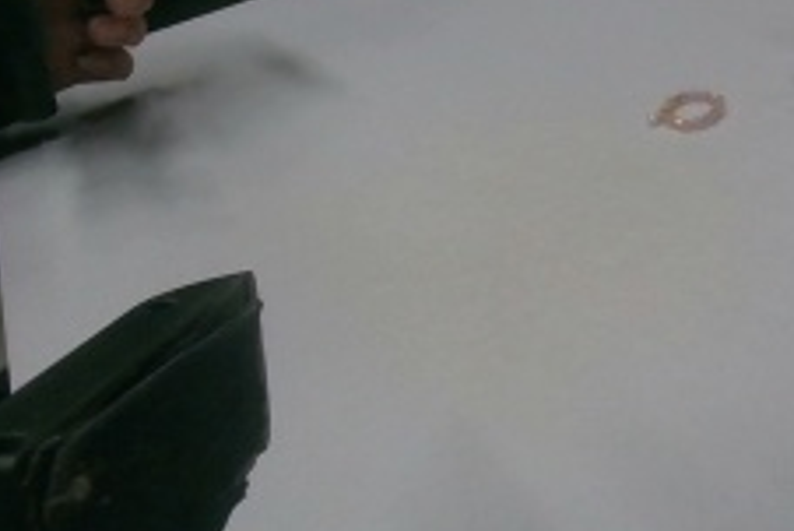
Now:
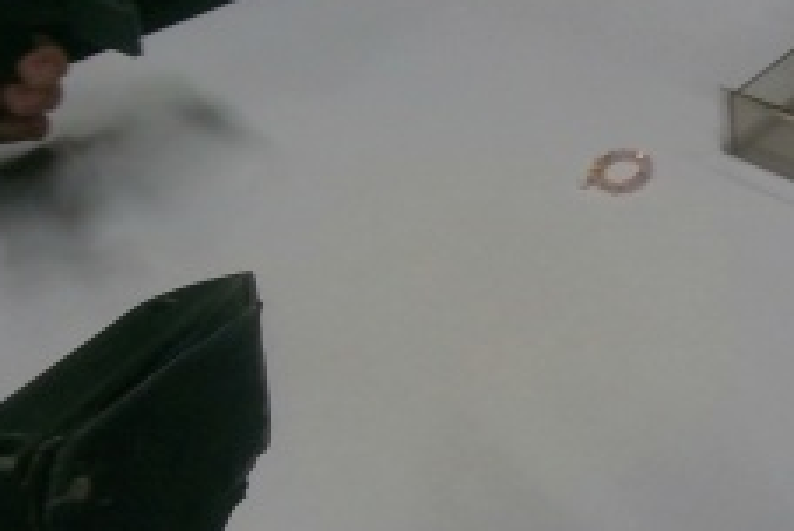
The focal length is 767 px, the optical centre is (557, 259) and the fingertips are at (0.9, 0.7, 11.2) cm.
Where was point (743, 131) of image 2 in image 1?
out of view
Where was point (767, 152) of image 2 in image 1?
out of view
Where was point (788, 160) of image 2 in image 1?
out of view
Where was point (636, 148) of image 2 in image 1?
[710, 89]
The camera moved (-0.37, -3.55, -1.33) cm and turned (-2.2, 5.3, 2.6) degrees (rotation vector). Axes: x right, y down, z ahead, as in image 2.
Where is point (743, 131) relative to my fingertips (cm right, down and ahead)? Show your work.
In image 1: out of view, so can't triangulate
Estimated depth ≈ 30.3 cm
Right of the camera = (x - centre x) × depth / focal length = (743 - 557) × 30.3 / 767 = 7.3 cm
Down from the camera = (y - centre y) × depth / focal length = (131 - 259) × 30.3 / 767 = -5.1 cm
From the fingertips = (right, down, depth) - fingertips = (7.3, -5.1, 30.3) - (0.9, 0.7, 11.2) = (6.4, -5.8, 19.1) cm
Would closing now pinch that exact spot? no
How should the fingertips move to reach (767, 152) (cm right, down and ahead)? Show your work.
In image 1: out of view, so can't triangulate
Estimated depth ≈ 29.8 cm
Right of the camera = (x - centre x) × depth / focal length = (767 - 557) × 29.8 / 767 = 8.2 cm
Down from the camera = (y - centre y) × depth / focal length = (152 - 259) × 29.8 / 767 = -4.2 cm
From the fingertips = (right, down, depth) - fingertips = (8.2, -4.2, 29.8) - (0.9, 0.7, 11.2) = (7.3, -4.9, 18.6) cm
Would closing now pinch that exact spot? no
